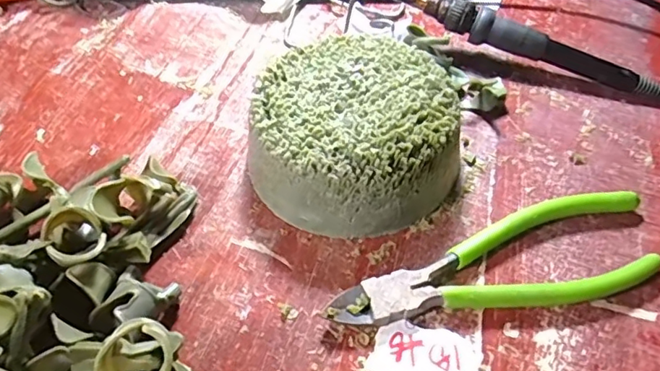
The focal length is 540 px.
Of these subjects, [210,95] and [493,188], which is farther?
[210,95]

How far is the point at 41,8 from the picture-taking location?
37.8 centimetres

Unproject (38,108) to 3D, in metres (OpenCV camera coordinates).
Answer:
(-0.171, -0.045, 0.319)

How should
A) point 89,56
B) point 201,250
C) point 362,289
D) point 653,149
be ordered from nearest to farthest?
1. point 362,289
2. point 201,250
3. point 653,149
4. point 89,56

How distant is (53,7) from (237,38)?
0.444 ft

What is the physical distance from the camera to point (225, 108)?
0.319 m

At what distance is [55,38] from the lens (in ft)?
1.180

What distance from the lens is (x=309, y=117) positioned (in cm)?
25.3

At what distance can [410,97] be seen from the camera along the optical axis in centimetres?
25.7

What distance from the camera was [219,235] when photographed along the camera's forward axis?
0.867ft

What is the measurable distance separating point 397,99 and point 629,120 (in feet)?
0.503

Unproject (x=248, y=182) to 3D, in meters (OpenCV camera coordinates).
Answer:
(-0.043, -0.002, 0.283)

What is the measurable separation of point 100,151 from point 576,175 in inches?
10.22

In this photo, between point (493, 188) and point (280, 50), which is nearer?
point (493, 188)

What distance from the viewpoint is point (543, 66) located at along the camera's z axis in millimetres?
333

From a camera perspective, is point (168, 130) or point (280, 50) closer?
point (168, 130)

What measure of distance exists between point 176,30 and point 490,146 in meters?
0.221

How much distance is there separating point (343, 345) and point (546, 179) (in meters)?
0.142

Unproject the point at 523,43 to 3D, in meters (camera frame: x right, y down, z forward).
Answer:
(0.117, -0.086, 0.320)

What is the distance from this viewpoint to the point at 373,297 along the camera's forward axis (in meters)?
0.232

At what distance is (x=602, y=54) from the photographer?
0.350 m

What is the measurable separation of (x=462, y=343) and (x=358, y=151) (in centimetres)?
9.3

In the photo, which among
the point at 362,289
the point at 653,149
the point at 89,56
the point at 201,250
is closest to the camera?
the point at 362,289
